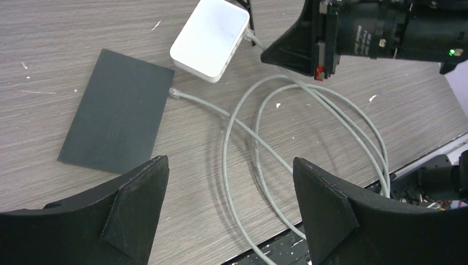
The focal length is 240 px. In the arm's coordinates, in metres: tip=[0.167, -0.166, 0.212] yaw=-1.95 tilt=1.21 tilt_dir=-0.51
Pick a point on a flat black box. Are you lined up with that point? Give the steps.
Flat black box: pixel (118, 113)
Going straight down, the gripper lands at: (183, 189)
Gap right in the image ≈ -0.092 m
Gap up in the image ≈ 0.091 m
Image right, in the arm's axes = (cos(yaw), sin(yaw)) = (cos(-1.95), sin(-1.95)) = (-0.370, -0.929)
Image up, in the arm's axes = (-sin(yaw), cos(yaw)) = (0.929, -0.370)
Move = gap right · image right + gap up · image up = -0.092 · (-0.370, -0.929) + 0.091 · (0.929, -0.370) = (0.119, 0.052) m
Target = tip + move = (0.167, -0.166) + (0.119, 0.052) = (0.286, -0.114) m
Distance to move = √(0.119² + 0.052²) = 0.130 m
Lined up (within 0.02 m)? 0.130 ≥ 0.02, so no
